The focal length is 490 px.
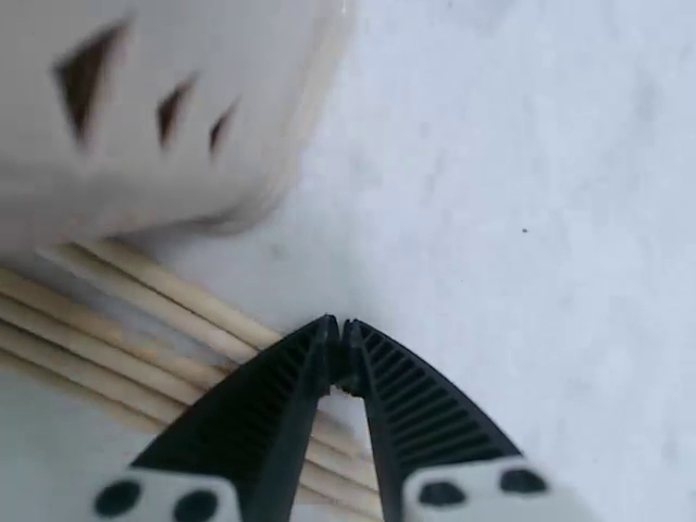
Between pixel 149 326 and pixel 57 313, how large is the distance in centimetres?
2.5

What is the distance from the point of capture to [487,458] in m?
0.087

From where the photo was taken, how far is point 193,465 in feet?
0.278

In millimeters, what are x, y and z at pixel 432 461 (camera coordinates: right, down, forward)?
(16, 36, 87)

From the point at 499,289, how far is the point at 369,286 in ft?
0.132

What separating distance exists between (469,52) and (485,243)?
0.180ft

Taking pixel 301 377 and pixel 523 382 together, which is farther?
pixel 523 382

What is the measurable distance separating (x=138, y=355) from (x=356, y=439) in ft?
0.231

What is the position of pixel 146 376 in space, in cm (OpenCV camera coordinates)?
(-5.8, 3.6, 14.7)

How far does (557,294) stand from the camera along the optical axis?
15.2 centimetres

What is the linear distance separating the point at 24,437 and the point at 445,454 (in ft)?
0.409

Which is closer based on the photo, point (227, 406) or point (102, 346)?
point (227, 406)

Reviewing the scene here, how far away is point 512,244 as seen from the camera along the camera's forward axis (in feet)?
0.490

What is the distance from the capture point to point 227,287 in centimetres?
15.2

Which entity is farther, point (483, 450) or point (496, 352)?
point (496, 352)

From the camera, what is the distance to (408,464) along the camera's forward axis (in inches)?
3.42

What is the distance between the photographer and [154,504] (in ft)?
0.236

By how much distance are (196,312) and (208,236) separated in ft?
0.076

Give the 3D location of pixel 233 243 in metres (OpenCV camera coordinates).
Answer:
(-0.033, -0.003, 0.149)

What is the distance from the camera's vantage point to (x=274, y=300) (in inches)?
6.00

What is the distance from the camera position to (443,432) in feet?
0.307
